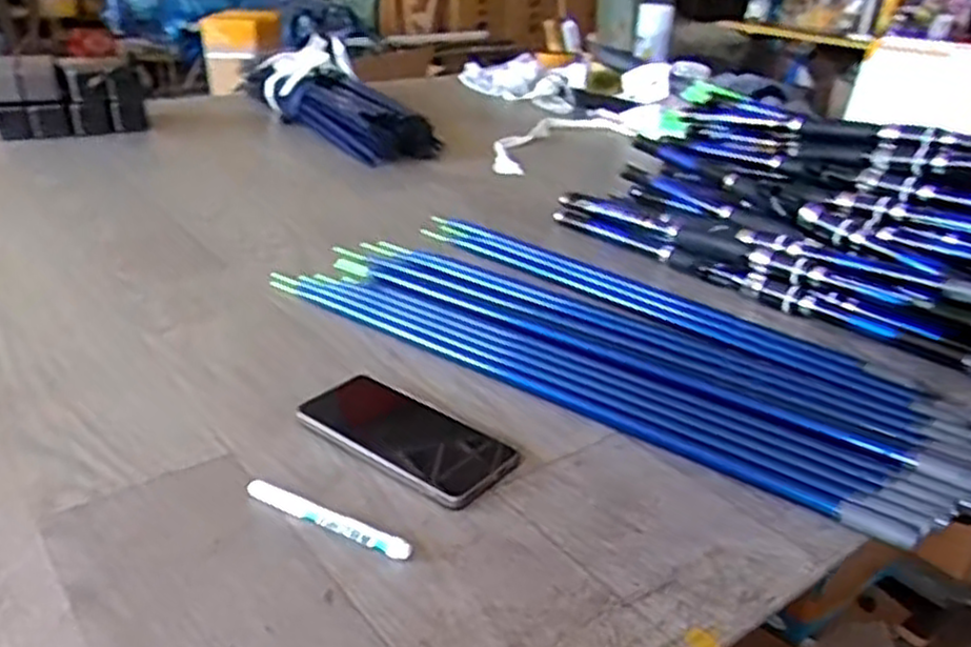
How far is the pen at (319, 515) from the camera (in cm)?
49.2
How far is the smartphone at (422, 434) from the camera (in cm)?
57.2
